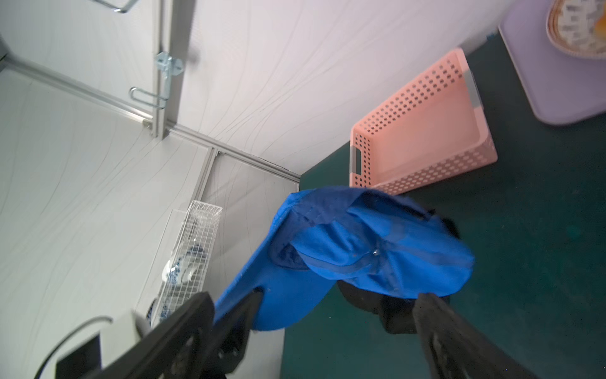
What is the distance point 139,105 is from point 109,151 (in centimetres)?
15.8

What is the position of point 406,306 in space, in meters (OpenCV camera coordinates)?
(0.179, 0.212, 0.396)

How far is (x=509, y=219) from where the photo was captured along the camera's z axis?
328 millimetres

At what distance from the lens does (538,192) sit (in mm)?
311

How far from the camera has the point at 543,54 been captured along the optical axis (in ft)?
1.146

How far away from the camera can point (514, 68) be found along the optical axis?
38.6 centimetres

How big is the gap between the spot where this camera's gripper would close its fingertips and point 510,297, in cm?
36.5

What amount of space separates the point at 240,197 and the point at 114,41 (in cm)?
53.2

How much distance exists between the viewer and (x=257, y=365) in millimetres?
685

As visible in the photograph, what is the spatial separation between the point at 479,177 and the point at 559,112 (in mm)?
128

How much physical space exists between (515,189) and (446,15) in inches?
14.13

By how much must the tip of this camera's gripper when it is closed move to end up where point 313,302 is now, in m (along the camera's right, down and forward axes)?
(0.003, 0.084, 0.165)

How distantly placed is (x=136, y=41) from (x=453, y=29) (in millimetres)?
733

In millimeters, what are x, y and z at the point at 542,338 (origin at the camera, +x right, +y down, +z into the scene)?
(292, 182, 268)

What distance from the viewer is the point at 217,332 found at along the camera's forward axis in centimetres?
20.3

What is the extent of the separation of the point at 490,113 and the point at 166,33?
26.54 inches

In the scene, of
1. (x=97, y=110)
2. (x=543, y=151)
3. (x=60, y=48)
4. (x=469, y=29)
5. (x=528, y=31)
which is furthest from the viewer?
(x=97, y=110)

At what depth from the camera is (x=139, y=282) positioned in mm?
591

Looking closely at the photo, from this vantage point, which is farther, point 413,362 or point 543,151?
point 413,362

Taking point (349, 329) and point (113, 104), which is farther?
point (113, 104)

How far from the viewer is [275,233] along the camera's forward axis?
0.197 m

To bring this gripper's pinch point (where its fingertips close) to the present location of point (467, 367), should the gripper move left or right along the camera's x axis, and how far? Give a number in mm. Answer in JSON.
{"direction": "right", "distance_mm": 47}

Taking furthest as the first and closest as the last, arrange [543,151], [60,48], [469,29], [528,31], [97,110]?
1. [97,110]
2. [60,48]
3. [469,29]
4. [528,31]
5. [543,151]

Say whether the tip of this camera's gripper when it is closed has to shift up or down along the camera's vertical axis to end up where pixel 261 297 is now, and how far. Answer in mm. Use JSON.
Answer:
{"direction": "down", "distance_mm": 64}

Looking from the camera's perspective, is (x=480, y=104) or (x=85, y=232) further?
(x=85, y=232)

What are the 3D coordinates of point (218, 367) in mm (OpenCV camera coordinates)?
(-88, 162, 201)

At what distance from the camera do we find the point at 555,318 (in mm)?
264
